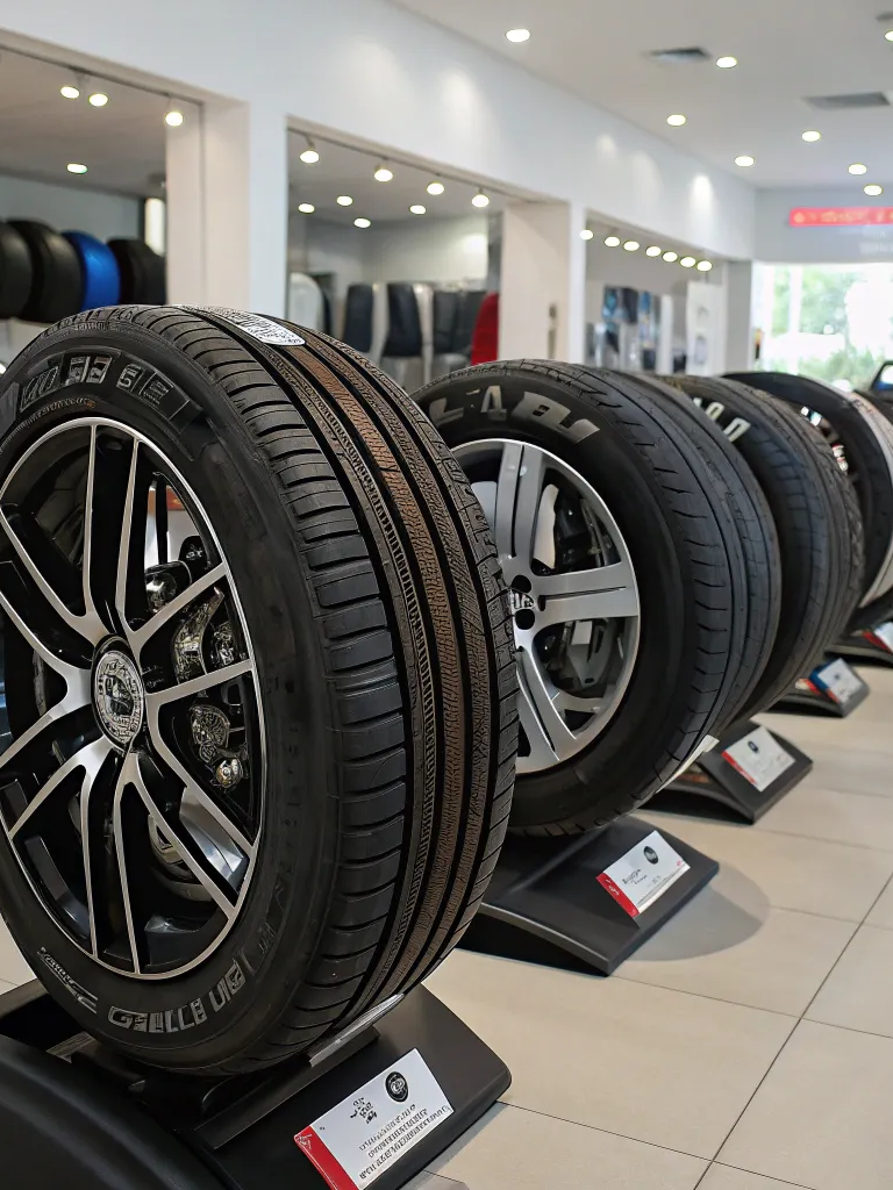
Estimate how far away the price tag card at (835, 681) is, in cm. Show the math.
Edge pixels: (822, 665), (858, 704)
Physical size ≈ 21.1 cm
Size in the image = √((858 − 822)² + (704 − 665)²) = 53 px
Focal length ≈ 1300 px
Depth = focal length × physical size / size in the image = 1300 × 21.1 / 53 = 517.5 cm
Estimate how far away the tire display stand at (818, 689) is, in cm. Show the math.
Edge pixels: (781, 710), (842, 659)
Physical size ≈ 30.7 cm
Size in the image = √((842 − 781)² + (710 − 659)²) = 80 px
Depth = focal length × physical size / size in the image = 1300 × 30.7 / 80 = 498.9 cm
